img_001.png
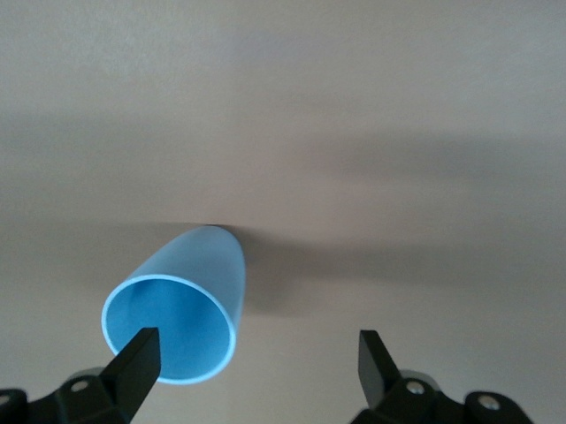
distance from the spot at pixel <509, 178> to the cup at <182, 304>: 27.3 cm
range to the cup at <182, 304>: 26.7 cm
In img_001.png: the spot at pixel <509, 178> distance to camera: 26.3 cm
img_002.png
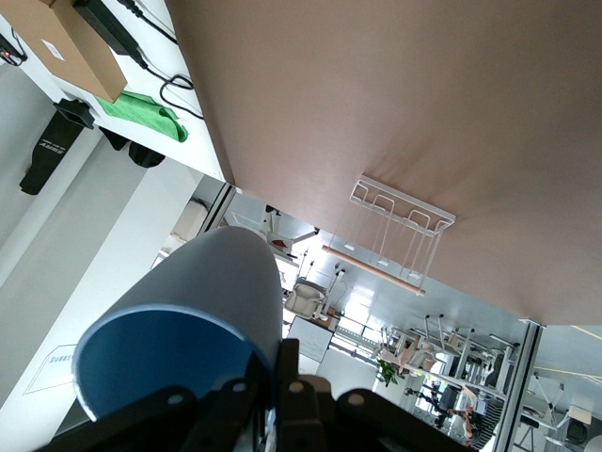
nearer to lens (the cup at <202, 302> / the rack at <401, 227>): the cup
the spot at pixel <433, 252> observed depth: 90.4 cm
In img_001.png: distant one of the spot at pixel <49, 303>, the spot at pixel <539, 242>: the spot at pixel <49, 303>
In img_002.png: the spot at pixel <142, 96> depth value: 93.5 cm
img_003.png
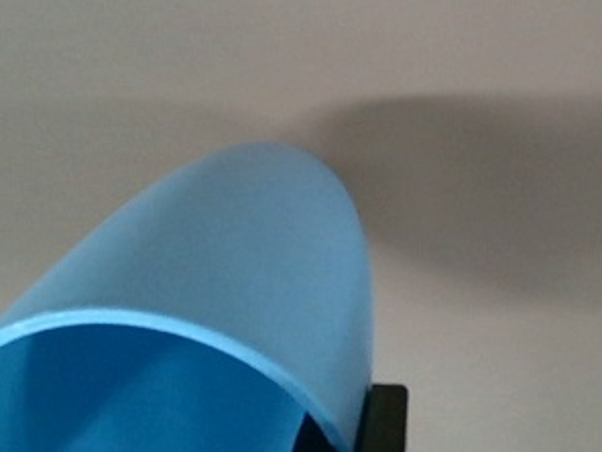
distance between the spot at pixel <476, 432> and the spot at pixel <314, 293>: 18.6 cm
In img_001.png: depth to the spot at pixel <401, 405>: 9.6 cm
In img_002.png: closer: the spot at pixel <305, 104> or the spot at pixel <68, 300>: the spot at pixel <305, 104>
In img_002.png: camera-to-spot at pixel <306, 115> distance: 68.9 cm
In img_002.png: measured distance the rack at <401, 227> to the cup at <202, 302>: 86.8 cm
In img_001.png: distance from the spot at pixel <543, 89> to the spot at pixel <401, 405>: 25.3 cm
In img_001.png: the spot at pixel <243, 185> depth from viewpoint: 27.5 cm
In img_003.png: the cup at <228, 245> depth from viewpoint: 15.5 cm
